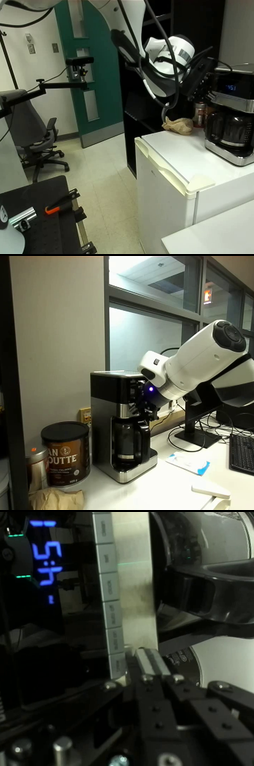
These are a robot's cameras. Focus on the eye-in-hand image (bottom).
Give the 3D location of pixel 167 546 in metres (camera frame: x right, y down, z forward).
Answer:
(0.033, -0.076, 0.218)

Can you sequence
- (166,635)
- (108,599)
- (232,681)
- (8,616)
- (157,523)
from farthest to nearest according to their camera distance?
1. (232,681)
2. (166,635)
3. (157,523)
4. (108,599)
5. (8,616)

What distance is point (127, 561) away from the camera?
0.557 feet

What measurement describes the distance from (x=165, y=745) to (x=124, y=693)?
0.05 meters

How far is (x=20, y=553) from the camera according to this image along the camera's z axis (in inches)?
5.01

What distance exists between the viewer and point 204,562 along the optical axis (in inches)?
9.52

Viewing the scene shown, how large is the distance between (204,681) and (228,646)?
0.08 meters

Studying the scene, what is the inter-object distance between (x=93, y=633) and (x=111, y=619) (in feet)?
0.05

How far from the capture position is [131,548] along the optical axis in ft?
0.56

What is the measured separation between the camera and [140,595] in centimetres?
17.7

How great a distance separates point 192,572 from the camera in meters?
0.20

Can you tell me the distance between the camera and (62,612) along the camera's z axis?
0.475 feet

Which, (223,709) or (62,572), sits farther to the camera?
(62,572)

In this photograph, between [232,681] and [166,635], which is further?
[232,681]

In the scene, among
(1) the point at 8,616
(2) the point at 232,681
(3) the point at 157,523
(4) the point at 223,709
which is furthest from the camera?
(2) the point at 232,681

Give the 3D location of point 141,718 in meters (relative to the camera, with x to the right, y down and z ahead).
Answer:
(0.005, 0.028, 0.093)

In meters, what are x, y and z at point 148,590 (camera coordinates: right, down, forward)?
(0.015, -0.033, 0.181)

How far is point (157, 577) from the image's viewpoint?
21.5 centimetres

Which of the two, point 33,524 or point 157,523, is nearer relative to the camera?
point 33,524

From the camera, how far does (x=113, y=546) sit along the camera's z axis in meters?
0.16

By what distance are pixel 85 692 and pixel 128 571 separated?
0.09 m

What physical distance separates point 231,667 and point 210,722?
345mm

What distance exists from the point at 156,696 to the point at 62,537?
0.10 meters
